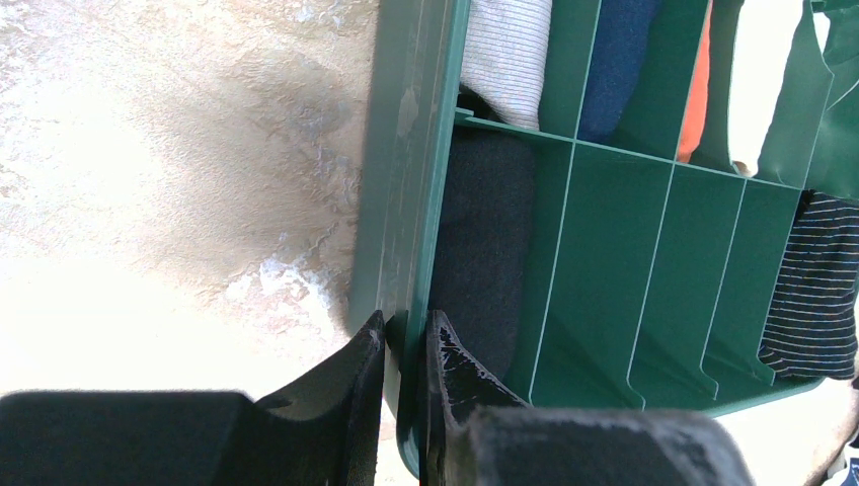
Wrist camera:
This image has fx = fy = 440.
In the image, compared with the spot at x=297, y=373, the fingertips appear higher.
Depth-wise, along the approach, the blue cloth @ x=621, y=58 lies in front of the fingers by 3.5 inches.
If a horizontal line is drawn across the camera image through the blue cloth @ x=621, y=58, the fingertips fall below it.
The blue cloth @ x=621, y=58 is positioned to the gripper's right.
